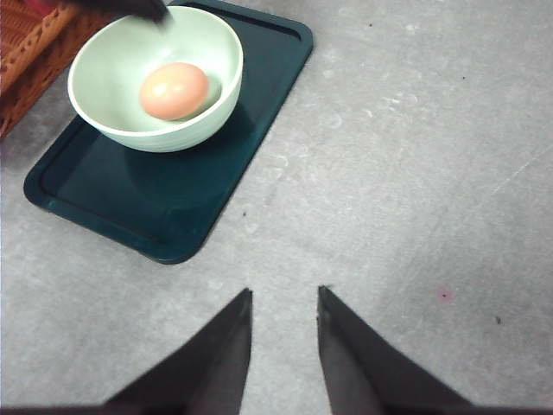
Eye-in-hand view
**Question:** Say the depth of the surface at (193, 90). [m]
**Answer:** Roughly 0.33 m from the viewpoint.

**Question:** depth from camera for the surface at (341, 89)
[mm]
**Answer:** Around 362 mm.

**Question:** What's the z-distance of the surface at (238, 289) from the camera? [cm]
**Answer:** About 28 cm from the camera.

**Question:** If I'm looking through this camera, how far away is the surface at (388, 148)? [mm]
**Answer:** The camera is 332 mm from the surface at (388, 148).

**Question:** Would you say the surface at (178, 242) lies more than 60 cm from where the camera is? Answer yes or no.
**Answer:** No

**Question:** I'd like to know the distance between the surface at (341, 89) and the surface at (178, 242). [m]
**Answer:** It's about 0.20 m.

